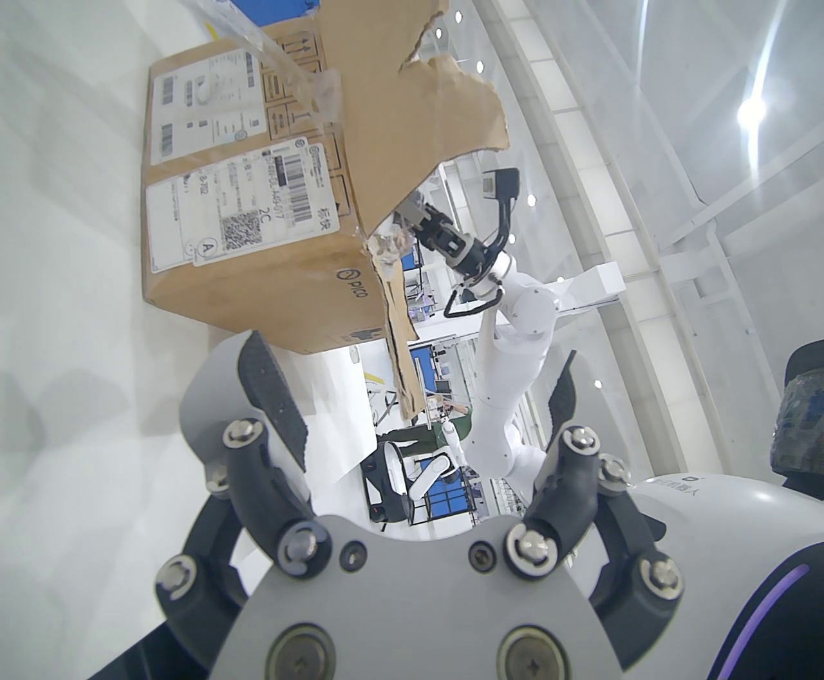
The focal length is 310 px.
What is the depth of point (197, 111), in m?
0.232
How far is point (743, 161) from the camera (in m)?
3.187
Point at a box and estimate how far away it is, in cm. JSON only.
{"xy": [264, 204], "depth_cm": 21.4}
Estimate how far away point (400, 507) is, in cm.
280.0
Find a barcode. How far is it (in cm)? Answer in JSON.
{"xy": [241, 230], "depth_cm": 21.1}
